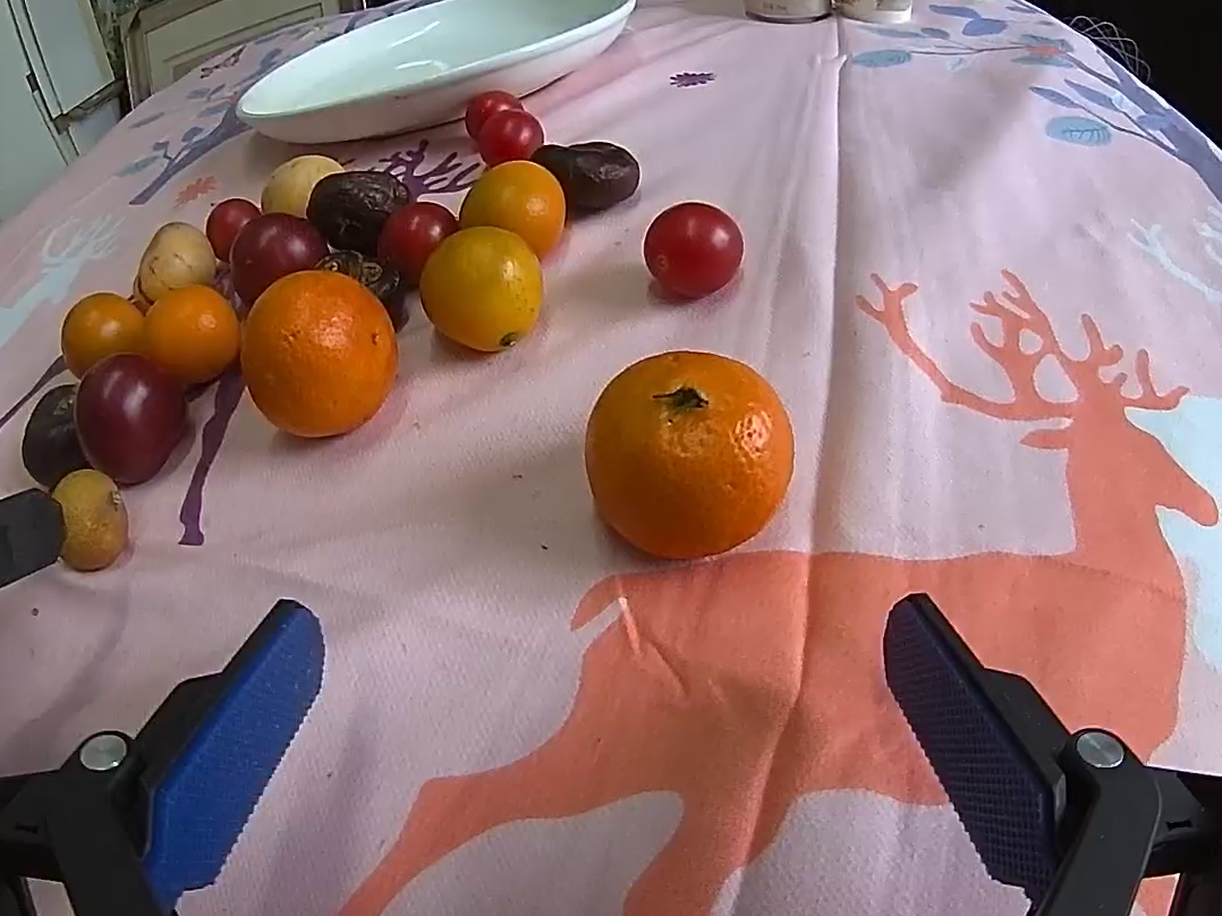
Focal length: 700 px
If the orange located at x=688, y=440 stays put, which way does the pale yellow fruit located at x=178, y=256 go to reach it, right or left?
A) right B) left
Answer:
A) right
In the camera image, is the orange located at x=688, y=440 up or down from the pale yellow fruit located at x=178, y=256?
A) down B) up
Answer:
A) down
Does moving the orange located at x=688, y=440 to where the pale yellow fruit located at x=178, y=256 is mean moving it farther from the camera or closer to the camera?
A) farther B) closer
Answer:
A) farther
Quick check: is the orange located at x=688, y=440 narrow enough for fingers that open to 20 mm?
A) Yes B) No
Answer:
B) No
